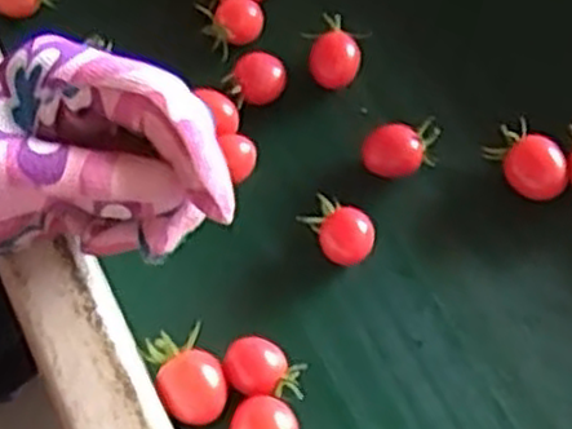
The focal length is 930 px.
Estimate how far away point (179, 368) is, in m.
0.369
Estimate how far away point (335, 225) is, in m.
0.405
